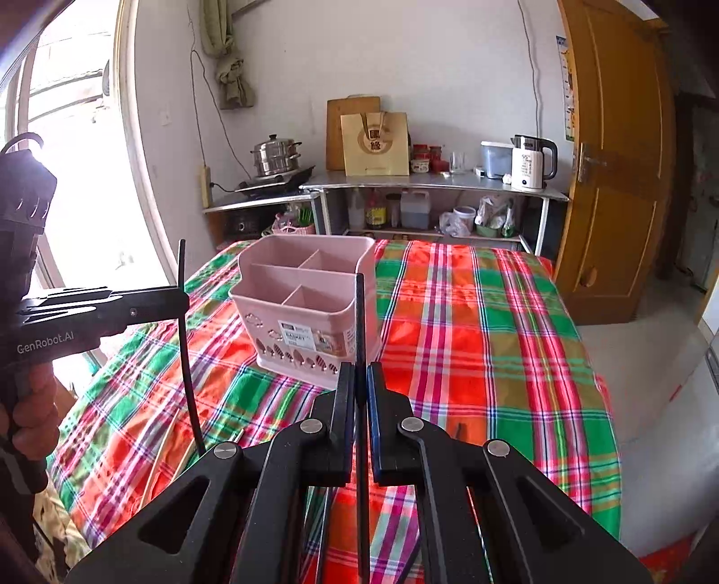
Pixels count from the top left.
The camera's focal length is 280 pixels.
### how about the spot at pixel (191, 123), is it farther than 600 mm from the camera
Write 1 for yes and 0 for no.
1

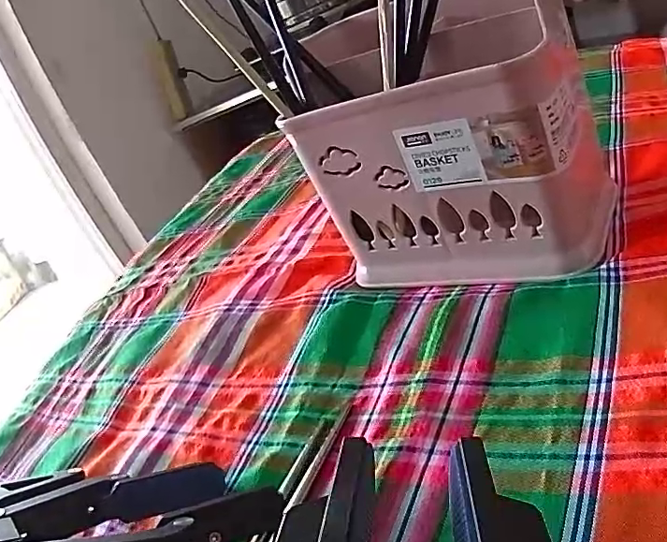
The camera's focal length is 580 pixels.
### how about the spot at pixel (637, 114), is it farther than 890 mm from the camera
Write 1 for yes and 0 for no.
0

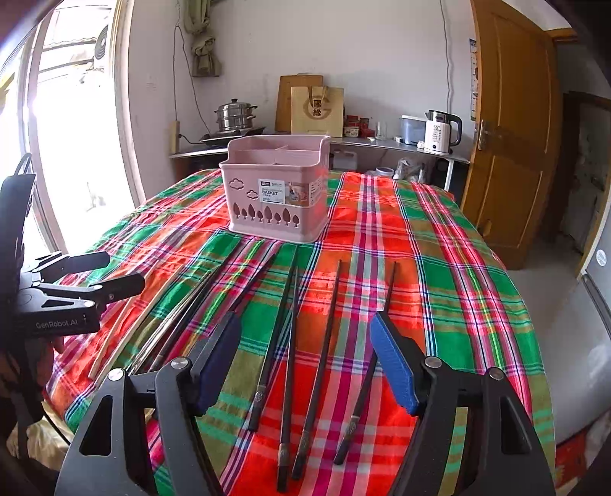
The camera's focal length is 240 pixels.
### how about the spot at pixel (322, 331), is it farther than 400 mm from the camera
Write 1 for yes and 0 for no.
0

